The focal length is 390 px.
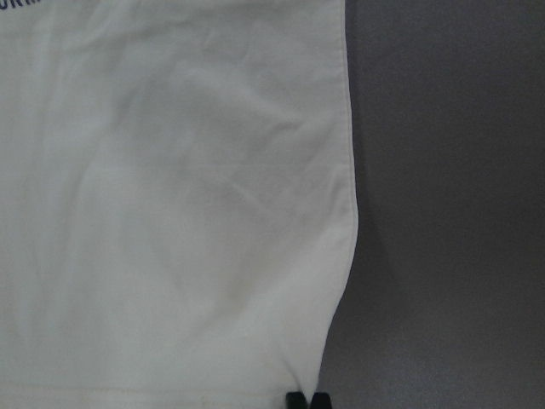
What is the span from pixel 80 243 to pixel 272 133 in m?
0.12

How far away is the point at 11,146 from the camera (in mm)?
213

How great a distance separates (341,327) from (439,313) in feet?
0.17

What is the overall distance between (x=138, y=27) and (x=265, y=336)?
0.556 feet

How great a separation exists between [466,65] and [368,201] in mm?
78

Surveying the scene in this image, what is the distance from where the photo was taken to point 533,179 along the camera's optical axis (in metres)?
0.19

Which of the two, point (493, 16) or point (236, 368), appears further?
point (236, 368)

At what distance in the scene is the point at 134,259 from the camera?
8.40 inches

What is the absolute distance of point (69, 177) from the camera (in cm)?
21.2

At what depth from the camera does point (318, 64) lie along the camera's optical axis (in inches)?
7.52

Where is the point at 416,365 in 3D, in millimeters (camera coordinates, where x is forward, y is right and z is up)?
(203, 74, -84)

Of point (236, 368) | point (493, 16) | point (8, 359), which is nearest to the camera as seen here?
point (493, 16)

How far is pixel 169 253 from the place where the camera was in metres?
0.21

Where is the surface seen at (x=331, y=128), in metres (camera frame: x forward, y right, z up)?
(0.193, 0.029, 0.037)

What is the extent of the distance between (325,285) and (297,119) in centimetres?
8.4

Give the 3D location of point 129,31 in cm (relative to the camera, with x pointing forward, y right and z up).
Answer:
(20.0, -7.3, 8.7)

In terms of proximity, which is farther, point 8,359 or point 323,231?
point 8,359

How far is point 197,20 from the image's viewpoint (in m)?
0.20

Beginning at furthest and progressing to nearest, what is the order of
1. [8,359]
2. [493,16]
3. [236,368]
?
[8,359]
[236,368]
[493,16]

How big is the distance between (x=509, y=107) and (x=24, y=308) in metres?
0.28

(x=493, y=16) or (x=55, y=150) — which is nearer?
(x=493, y=16)

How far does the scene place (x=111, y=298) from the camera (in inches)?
8.57

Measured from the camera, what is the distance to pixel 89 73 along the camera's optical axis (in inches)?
8.05
